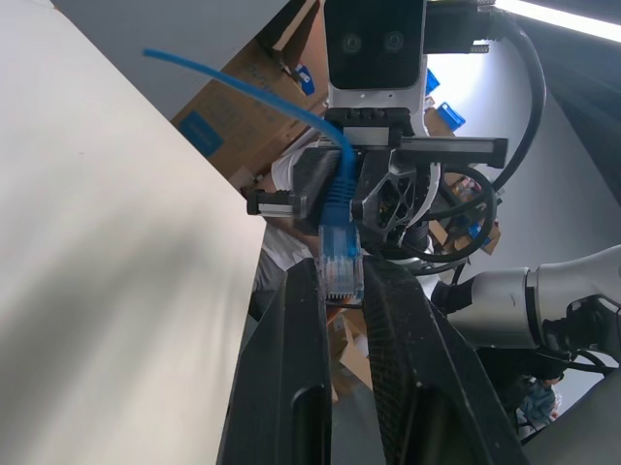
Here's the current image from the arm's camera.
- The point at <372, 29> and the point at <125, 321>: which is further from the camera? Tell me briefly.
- Looks like the point at <125, 321>.
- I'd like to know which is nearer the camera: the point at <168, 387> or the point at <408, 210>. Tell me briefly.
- It looks like the point at <408, 210> is nearer.
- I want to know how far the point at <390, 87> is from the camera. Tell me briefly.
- Maybe 16.9 centimetres.
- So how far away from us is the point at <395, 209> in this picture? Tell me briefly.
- I'd say 15.0 centimetres.
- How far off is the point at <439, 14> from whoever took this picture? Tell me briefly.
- That's 15.2 centimetres.
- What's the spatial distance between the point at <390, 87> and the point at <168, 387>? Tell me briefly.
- That's roughly 25.5 centimetres.
